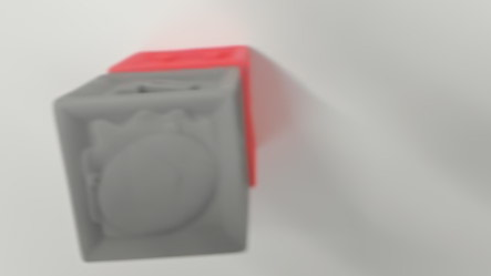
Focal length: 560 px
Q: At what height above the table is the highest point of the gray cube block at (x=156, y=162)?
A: Measured up from the table, the highest point of the gray cube block at (x=156, y=162) is at 4.2 inches.
